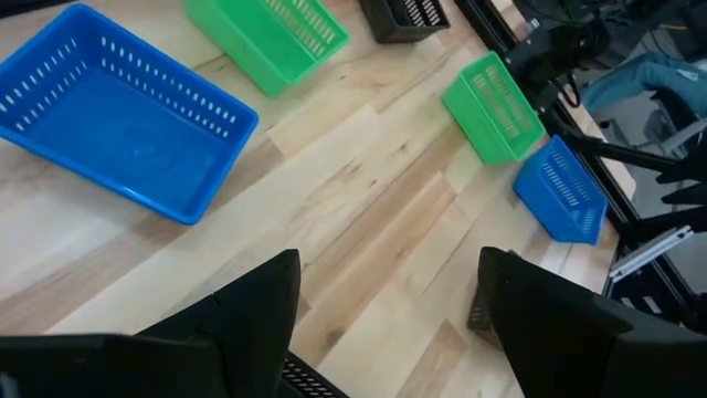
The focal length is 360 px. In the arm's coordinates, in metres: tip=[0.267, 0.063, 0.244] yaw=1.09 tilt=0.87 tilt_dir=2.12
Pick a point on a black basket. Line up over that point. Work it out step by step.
Black basket: pixel (303, 375)
Spot straight below the gripper: (219, 312)
Offset right in the image ≈ 0.063 m
Offset up in the image ≈ -0.049 m
Image right, in the arm's axes = (cos(yaw), sin(yaw)) = (cos(1.09), sin(1.09)) = (0.462, 0.887)
Image up, in the arm's axes = (-sin(yaw), cos(yaw)) = (-0.887, 0.462)
Move = offset right * image right + offset up * image up = 0.063 * (0.462, 0.887) + (-0.049) * (-0.887, 0.462) = (0.073, 0.033) m
Goal = tip + move = (0.267, 0.063) + (0.073, 0.033) = (0.340, 0.096) m
Distance to move = sqrt(0.073^2 + 0.033^2) = 0.080 m
Already lined up (within 0.02 m)? 0.080 >= 0.02, so no
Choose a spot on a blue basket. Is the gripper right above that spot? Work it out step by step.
Blue basket: pixel (108, 110)
Spot straight below the gripper: (219, 312)
Offset right in the image ≈ -0.116 m
Offset up in the image ≈ 0.167 m
Image right, in the arm's axes = (cos(yaw), sin(yaw)) = (cos(1.09), sin(1.09)) = (0.462, 0.887)
Image up, in the arm's axes = (-sin(yaw), cos(yaw)) = (-0.887, 0.462)
Move = offset right * image right + offset up * image up = -0.116 * (0.462, 0.887) + 0.167 * (-0.887, 0.462) = (-0.202, -0.026) m
Goal = tip + move = (0.267, 0.063) + (-0.202, -0.026) = (0.065, 0.037) m
Distance to move = sqrt((-0.202)^2 + (-0.026)^2) = 0.204 m
Lined up (within 0.02 m)? 0.204 >= 0.02, so no
